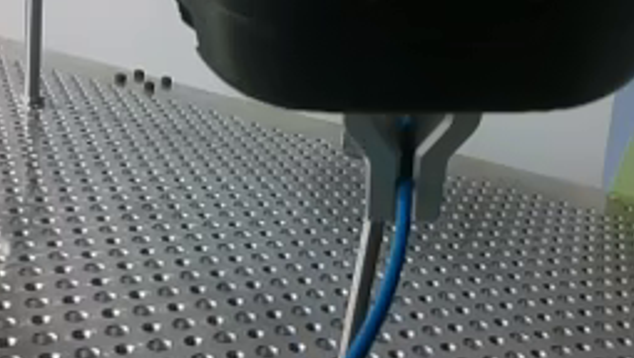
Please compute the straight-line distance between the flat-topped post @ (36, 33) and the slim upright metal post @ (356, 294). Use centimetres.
41.5
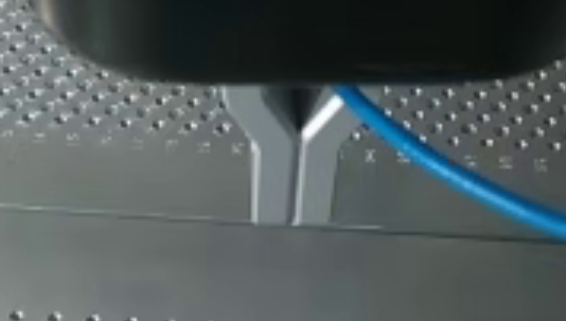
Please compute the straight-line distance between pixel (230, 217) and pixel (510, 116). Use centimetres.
19.1
